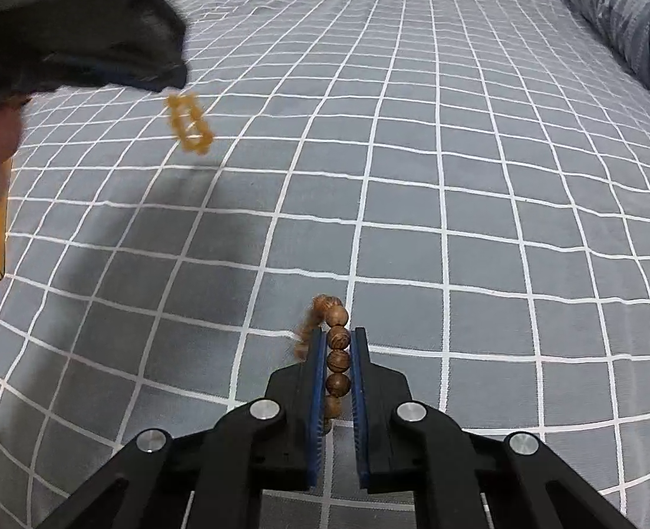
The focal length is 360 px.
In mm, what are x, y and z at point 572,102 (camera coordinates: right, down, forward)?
(266, -173, 295)

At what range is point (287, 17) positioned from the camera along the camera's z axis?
46.2 cm

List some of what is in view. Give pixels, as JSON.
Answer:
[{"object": "brown wooden-bead bracelet", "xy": [336, 345]}]

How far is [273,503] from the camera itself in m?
0.12

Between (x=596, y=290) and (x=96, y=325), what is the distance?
29.1cm

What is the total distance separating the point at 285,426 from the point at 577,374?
6.15 inches

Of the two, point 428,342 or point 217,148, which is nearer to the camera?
point 428,342

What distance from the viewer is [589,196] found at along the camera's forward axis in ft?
0.70

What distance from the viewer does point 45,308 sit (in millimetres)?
181

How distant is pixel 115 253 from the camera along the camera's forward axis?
20.3 cm

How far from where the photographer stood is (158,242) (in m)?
0.21

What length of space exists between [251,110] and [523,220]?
22.9 cm

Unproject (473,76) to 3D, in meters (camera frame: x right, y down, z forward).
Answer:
(0.156, -0.197, 0.323)

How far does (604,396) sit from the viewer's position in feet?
0.45

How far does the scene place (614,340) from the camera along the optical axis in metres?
0.15

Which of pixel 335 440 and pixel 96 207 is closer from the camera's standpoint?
pixel 335 440

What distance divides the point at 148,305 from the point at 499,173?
0.24 m

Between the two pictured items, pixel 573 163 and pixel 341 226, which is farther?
pixel 573 163
